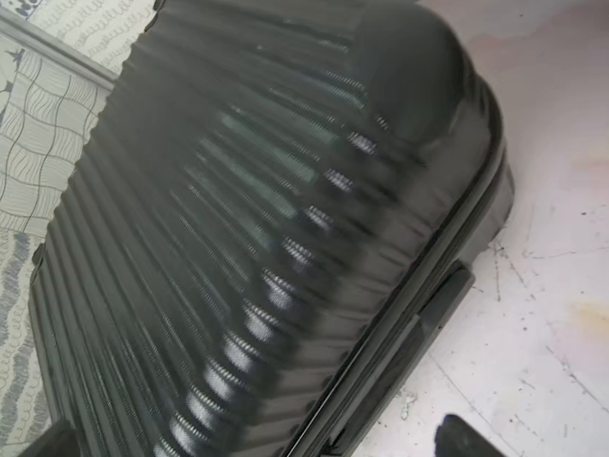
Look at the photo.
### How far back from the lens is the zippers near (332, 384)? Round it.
24cm.

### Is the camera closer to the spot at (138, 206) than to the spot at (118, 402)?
No.

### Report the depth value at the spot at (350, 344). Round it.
22cm.

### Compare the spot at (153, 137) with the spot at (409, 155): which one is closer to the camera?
The spot at (409, 155).

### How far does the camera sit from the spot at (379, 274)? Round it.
21cm.

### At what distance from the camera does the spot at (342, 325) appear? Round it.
21cm.

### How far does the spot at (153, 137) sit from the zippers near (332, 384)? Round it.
22cm.

